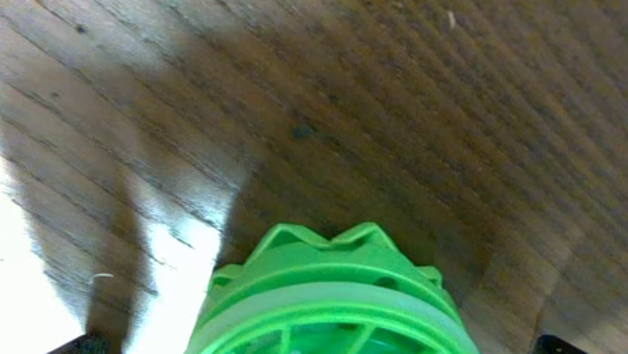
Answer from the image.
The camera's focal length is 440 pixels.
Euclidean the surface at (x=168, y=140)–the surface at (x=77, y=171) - 0.017 metres.
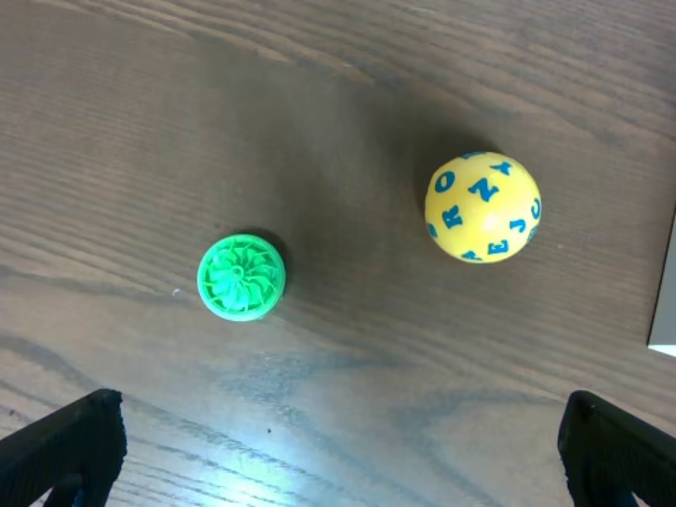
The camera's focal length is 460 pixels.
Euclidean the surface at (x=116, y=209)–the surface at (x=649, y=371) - 0.362 metres.
